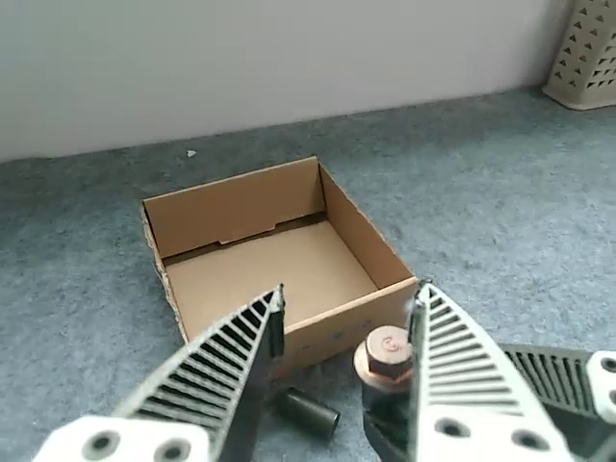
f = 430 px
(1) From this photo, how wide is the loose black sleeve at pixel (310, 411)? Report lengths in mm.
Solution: ~18 mm.
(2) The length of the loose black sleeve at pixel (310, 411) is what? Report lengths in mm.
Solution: ~40 mm.
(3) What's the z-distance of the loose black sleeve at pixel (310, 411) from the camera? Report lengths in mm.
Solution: ~258 mm.
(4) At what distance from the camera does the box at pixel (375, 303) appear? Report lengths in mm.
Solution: ~278 mm.
